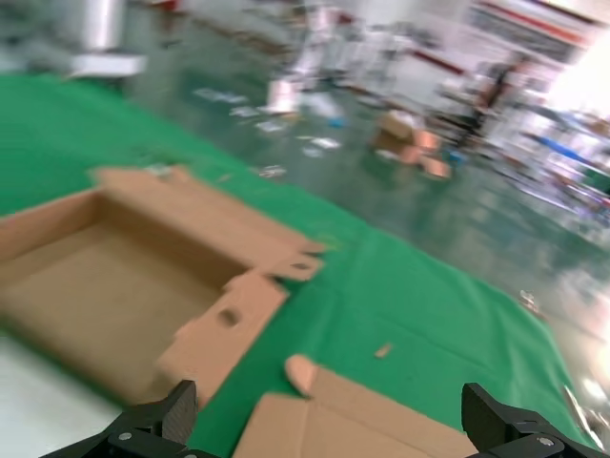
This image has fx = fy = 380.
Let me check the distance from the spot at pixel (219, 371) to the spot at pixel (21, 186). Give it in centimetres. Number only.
39.6
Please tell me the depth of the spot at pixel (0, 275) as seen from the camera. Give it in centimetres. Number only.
36.1
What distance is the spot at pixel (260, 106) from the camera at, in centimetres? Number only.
412.3
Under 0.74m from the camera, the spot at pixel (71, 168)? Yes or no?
yes
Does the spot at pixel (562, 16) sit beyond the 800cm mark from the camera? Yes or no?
no
